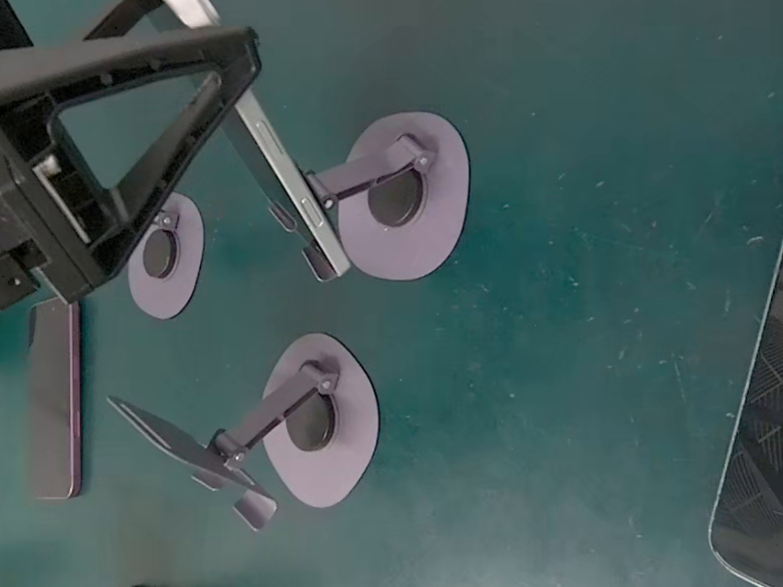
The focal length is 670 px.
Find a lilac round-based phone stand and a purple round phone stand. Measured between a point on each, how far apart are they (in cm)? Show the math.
Lilac round-based phone stand: pixel (165, 263), depth ≈ 47.7 cm
Purple round phone stand: pixel (318, 472), depth ≈ 37.3 cm
Difference in the image plane ≈ 15.5 cm
Depth difference = 47.7 - 37.3 = 10.4 cm
Straight-line distance = sqrt(difference in the image plane^2 + depth difference^2) = sqrt(15.5^2 + 10.4^2) = 18.7 cm
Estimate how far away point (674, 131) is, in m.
0.279
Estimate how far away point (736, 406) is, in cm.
25.3
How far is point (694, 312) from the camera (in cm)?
26.6
